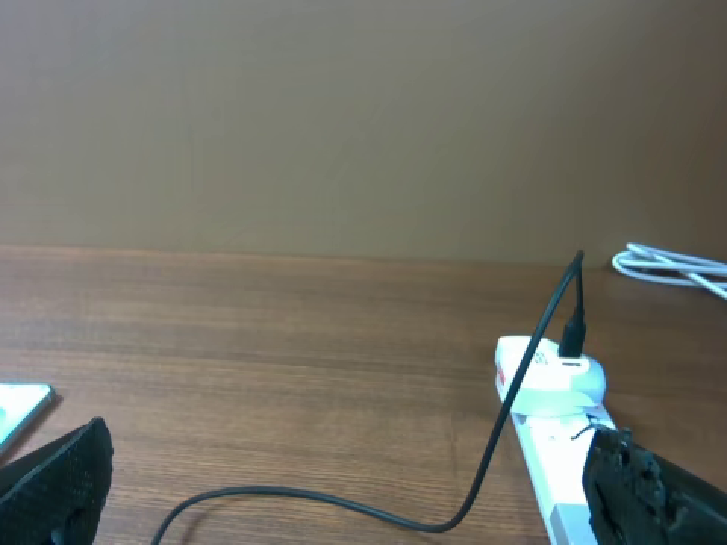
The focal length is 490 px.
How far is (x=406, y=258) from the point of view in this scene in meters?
0.644

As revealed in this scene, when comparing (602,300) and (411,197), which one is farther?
(411,197)

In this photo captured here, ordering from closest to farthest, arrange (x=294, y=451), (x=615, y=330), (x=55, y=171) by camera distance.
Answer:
(x=294, y=451), (x=615, y=330), (x=55, y=171)

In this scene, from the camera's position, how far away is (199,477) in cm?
31.3

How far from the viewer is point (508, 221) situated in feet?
2.031

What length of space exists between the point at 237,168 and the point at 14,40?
283 millimetres

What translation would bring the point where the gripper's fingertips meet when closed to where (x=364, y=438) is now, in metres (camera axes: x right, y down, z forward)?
(0.003, 0.084, 0.256)

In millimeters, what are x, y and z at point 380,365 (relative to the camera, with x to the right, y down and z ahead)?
(15, 81, 431)

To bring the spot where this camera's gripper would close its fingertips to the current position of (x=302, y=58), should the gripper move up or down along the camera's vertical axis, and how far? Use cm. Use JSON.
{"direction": "up", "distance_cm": 27.3}

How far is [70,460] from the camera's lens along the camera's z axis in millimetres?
79

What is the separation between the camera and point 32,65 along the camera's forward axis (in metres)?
0.551

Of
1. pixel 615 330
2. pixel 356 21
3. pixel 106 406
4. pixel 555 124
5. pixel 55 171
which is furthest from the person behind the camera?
pixel 55 171

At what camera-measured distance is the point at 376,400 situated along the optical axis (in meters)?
0.389

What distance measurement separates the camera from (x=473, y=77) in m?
0.547

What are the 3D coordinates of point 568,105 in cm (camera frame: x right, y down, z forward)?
(23.1, -18.9, 55.8)

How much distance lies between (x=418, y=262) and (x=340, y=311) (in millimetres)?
159

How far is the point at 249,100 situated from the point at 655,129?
466 mm

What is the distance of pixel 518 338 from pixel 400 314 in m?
0.129

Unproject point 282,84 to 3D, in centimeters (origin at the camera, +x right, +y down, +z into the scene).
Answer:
(-9.2, -21.5, 55.5)

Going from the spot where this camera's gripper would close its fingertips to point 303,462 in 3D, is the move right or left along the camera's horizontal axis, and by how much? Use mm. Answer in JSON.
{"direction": "left", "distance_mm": 37}

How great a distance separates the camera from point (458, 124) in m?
0.570

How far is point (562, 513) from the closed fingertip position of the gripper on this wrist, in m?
0.233

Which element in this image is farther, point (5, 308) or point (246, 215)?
point (246, 215)

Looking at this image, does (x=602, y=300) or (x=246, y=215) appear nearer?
(x=602, y=300)

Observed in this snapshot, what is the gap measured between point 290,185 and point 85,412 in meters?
0.345

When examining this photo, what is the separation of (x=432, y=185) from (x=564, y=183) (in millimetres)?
158

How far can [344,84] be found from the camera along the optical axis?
0.553 m
